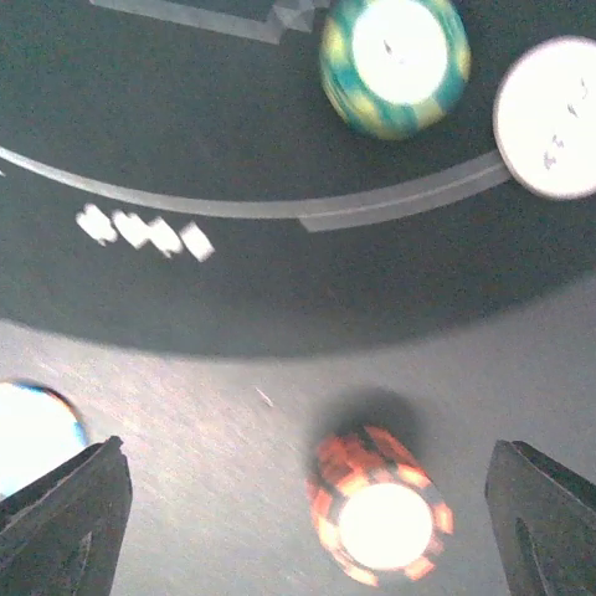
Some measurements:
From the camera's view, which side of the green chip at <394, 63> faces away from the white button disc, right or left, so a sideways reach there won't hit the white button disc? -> left
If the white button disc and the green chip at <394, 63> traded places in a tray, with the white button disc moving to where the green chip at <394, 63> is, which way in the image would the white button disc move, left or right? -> left
